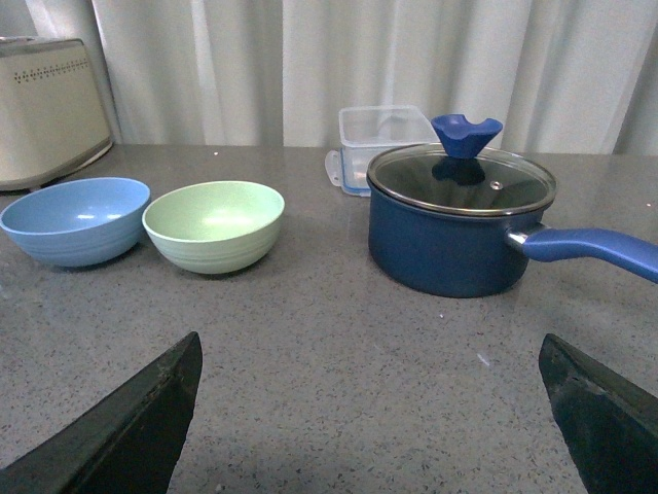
### Is it the case that the spot at <247, 417> is closer to the camera than the spot at <103, 73>? Reply YES or NO.
YES

### Need to know if the spot at <424, 429> is further from the camera than the spot at <505, 231>. Reply YES or NO.
NO

### Quick sanity check: the spot at <131, 40> more than 100 cm out from the camera? Reply YES or NO.
NO

### I want to know how far the spot at <508, 51> is from the camera. I need it in cm.
~63.9 cm

